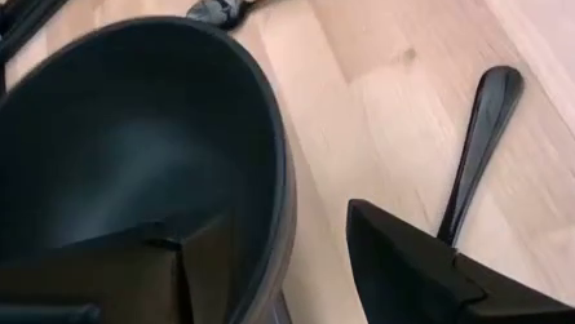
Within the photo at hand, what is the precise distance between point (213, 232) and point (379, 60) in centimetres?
22.7

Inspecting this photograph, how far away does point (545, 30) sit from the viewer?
9.29 inches

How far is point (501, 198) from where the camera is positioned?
0.23 meters

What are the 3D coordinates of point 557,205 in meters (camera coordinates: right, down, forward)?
(0.134, 0.022, 0.221)

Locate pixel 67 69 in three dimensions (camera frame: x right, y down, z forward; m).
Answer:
(-0.100, -0.042, 0.181)

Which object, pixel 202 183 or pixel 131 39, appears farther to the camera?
pixel 202 183

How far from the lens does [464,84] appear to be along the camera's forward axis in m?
0.25

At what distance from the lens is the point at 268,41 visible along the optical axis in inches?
13.07

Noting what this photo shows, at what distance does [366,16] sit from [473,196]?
13.9 centimetres

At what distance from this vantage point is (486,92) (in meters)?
0.24

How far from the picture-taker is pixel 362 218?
97 millimetres

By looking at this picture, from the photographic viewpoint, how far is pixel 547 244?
220mm

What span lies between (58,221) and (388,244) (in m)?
0.17

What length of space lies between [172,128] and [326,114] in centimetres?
12.8

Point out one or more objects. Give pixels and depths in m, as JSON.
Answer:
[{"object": "knife", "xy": [477, 150], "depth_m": 0.242}]

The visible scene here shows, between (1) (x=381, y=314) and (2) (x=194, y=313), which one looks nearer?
(2) (x=194, y=313)

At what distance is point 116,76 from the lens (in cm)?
18.6
